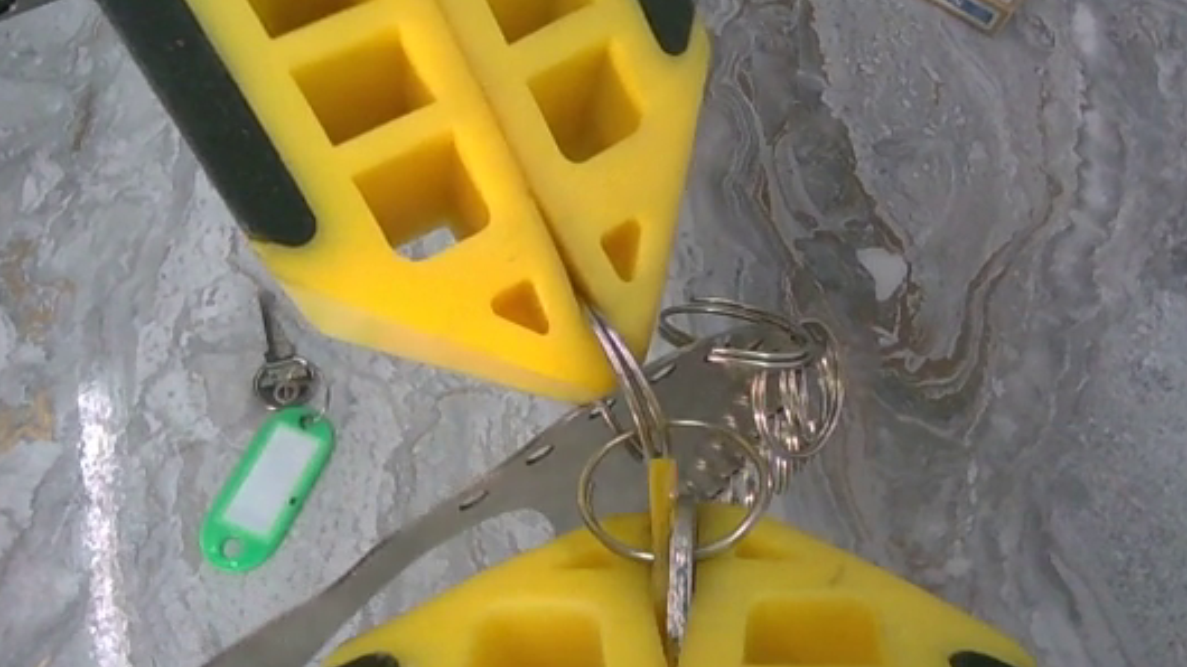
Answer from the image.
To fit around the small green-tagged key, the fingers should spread 1 inch.
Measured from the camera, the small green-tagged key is 10 inches away.
